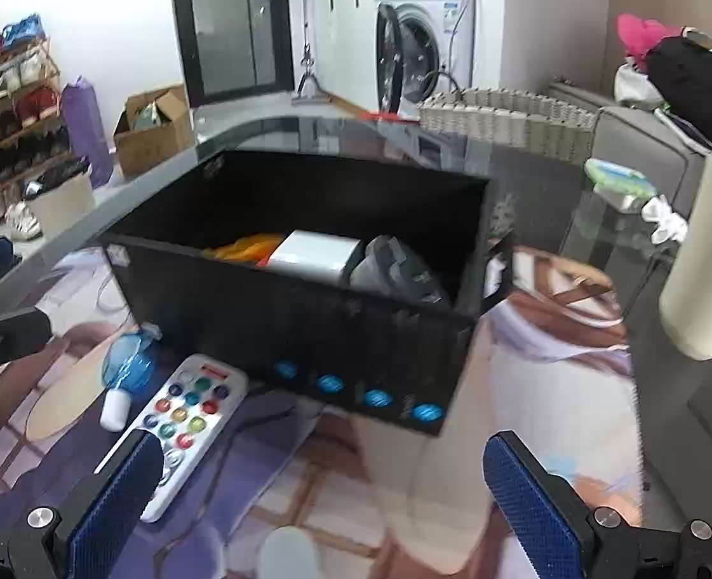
> At what distance from the camera does the white block near (315, 255) appear? Answer in m. Digits only.
0.214
> distance camera the small blue bottle near (131, 373)
Answer in m. Digits only.
0.168
> From the camera, how far is the woven basket near (509, 122)? Answer in m. Digits only.
0.736
> distance camera pixel (537, 170)
Answer in m. Digits only.
0.433
> Determine the distance from the white block near (315, 255) to pixel (540, 242). Answer in m. Digits only.
0.195
> Give me the direct distance from the woven basket near (509, 122) to the small blue bottle near (131, 373). Answer in m. Digits only.
0.825
> What's the length of the vector from pixel (270, 502) to pixel (9, 478)? Answer in m. Digits only.
0.148
